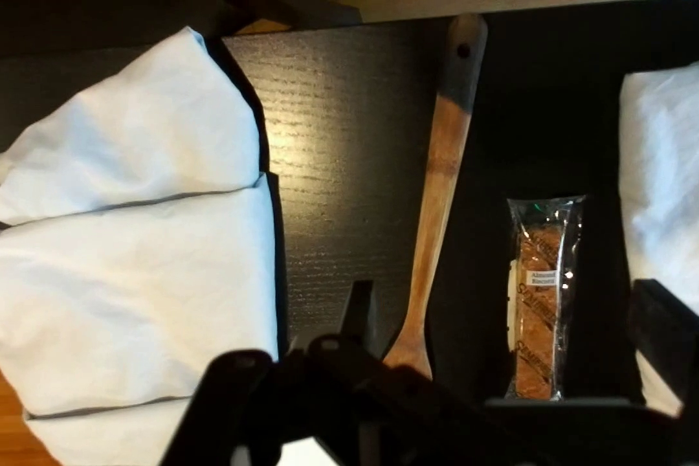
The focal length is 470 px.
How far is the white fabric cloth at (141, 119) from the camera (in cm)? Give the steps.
True size ≈ 12.6 cm
Edges: (16, 140), (246, 103)
Size in pixels = √((246 - 16)² + (140 - 103)²) = 233 px
Distance = focal length · true size / size in pixels = 470 · 12.6 / 233 = 25.4 cm
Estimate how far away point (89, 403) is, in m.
0.330
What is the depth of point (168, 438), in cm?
32.9
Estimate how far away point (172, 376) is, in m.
0.329
